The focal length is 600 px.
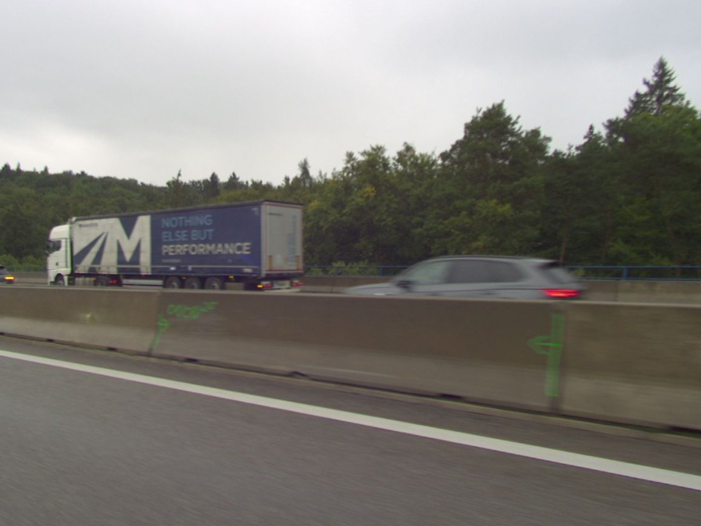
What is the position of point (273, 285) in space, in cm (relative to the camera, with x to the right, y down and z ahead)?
(-307, 85, 2367)

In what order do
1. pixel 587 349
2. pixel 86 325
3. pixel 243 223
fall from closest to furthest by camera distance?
pixel 587 349 → pixel 86 325 → pixel 243 223

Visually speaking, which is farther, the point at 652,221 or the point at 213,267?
the point at 652,221

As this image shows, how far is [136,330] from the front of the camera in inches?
370

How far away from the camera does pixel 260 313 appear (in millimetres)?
7993

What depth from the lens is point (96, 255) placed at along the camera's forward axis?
30.2 m

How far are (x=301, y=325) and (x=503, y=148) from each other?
33775mm

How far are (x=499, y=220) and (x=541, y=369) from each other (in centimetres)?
3049

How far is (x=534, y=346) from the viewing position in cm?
605

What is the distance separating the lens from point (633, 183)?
1651 inches

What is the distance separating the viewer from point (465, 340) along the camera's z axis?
6.38m

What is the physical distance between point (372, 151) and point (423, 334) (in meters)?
38.8

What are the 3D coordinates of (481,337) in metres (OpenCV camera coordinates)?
(1.29, 0.73, 6.29)

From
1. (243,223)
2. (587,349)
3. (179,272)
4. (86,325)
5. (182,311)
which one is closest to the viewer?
(587,349)

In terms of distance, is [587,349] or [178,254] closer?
[587,349]

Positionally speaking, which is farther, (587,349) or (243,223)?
(243,223)

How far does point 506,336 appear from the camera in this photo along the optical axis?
6178 mm

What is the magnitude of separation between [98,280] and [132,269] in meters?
4.23

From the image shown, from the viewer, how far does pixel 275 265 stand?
22.9 meters

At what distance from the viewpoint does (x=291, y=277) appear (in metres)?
22.6

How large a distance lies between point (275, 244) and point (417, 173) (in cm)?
2689

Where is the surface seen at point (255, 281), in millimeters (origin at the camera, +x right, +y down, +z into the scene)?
(-3780, 711, 23629)

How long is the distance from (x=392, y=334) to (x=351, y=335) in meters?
0.53
